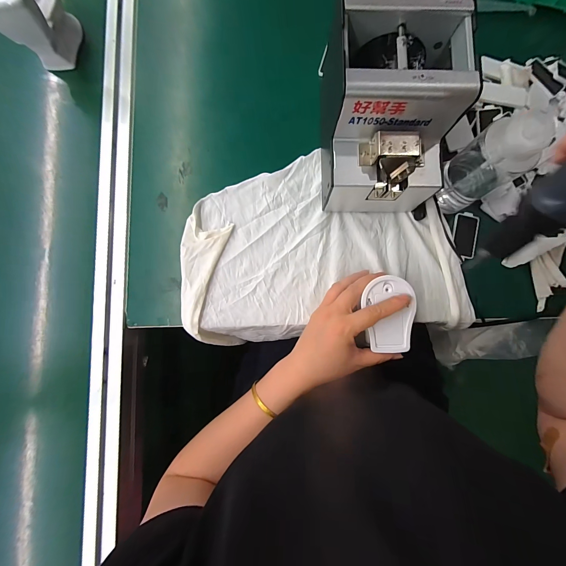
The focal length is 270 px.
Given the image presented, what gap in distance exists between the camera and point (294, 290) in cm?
36.6

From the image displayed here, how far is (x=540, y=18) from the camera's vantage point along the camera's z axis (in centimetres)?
41.8

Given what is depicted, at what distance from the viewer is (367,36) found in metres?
0.277

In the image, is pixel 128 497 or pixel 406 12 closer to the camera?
pixel 406 12

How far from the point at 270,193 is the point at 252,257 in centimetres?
9.3

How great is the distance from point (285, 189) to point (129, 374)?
0.325 meters

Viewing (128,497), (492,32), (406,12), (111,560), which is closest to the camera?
(111,560)

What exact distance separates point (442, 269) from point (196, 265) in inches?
12.87

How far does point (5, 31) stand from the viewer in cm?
34.7

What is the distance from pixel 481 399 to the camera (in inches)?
38.85

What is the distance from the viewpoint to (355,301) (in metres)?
0.314

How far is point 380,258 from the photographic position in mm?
368

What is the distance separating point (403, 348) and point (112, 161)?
1.496 ft

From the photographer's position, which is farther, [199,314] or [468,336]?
[468,336]

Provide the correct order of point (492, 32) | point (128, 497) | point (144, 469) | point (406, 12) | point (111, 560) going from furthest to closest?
point (492, 32)
point (144, 469)
point (128, 497)
point (406, 12)
point (111, 560)

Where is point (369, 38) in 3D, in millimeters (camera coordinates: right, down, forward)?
(89, -252, 278)

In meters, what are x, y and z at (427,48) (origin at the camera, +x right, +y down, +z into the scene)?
(0.154, -0.249, 0.285)

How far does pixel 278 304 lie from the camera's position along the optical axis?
0.366m

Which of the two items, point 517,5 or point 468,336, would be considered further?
point 468,336

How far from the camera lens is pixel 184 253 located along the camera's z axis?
0.373m

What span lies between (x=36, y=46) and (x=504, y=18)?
0.696 metres

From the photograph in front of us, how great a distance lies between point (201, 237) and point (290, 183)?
144 mm

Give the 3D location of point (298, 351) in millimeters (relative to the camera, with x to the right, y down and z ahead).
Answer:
(20, 83, 328)
